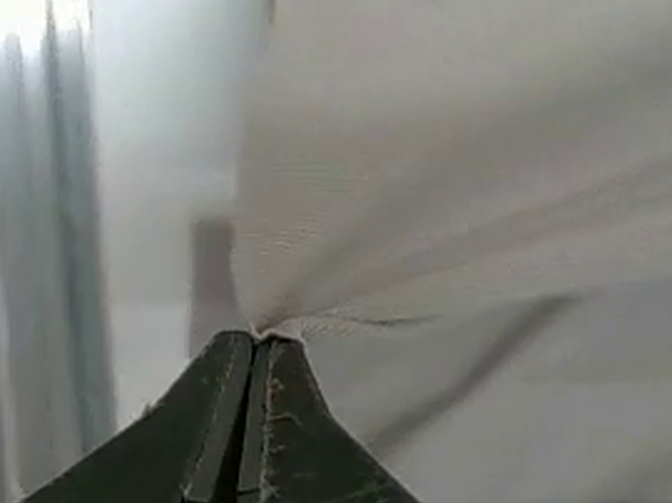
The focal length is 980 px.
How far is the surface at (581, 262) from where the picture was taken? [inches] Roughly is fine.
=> About 11in.
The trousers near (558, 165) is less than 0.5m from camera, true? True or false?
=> True.
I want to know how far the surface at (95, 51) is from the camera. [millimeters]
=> About 271mm.
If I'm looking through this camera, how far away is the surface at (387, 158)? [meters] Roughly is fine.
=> About 0.27m.
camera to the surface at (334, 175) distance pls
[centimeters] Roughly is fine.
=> About 27cm.
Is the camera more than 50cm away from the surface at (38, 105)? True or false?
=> False.
